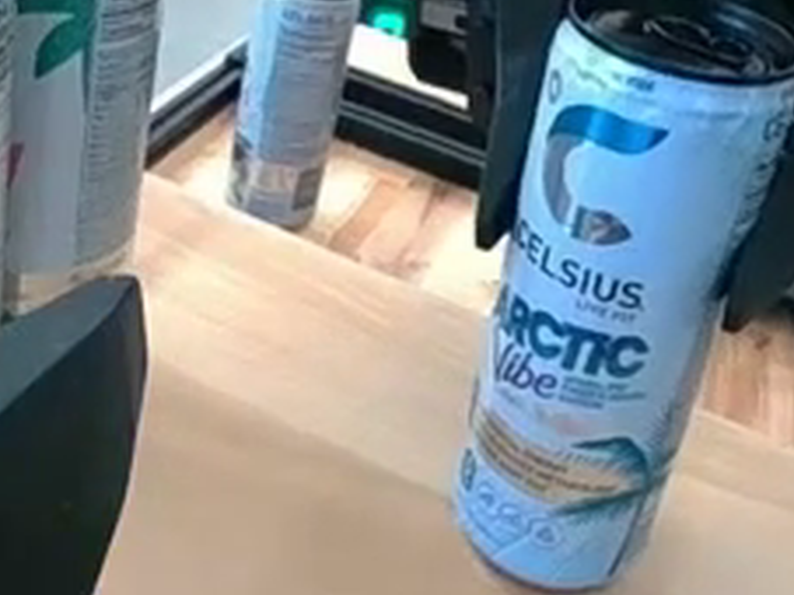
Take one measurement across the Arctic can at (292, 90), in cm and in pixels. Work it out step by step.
True size ≈ 5.4 cm
Edges: (244, 81), (336, 100)
Size in pixels = sqrt((336 - 244)^2 + (100 - 81)^2) = 94 px
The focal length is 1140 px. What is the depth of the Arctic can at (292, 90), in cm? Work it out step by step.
Depth = focal length * true size / size in pixels = 1140 * 5.4 / 94 = 65.5 cm
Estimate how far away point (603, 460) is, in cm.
28.4
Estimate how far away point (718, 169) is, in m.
0.245
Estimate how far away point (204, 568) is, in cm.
29.7
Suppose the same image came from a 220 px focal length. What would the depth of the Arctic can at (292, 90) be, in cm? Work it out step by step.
Depth = focal length * true size / size in pixels = 220 * 5.4 / 94 = 12.6 cm
